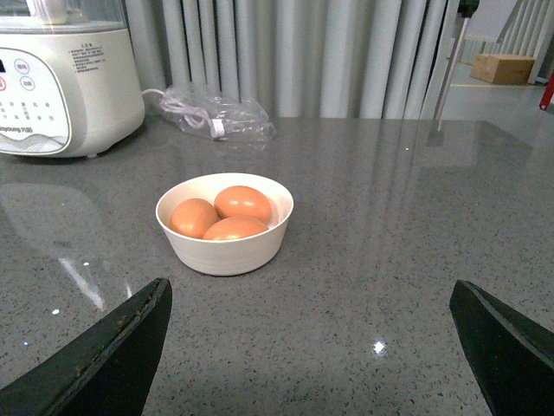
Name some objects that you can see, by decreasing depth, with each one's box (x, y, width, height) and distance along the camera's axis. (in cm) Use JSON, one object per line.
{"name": "white curtain", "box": [126, 0, 333, 119], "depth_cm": 66.2}
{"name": "white power cable", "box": [142, 88, 71, 41], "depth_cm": 64.6}
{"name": "clear plastic bag", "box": [143, 86, 133, 57], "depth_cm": 58.7}
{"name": "white kitchen appliance", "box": [0, 0, 145, 157], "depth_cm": 43.1}
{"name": "brown egg", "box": [214, 185, 58, 39], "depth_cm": 32.9}
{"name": "brown egg", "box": [169, 198, 50, 41], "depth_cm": 29.7}
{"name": "brown egg", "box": [203, 216, 65, 25], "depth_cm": 27.9}
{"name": "white bowl", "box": [156, 172, 137, 104], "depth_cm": 27.3}

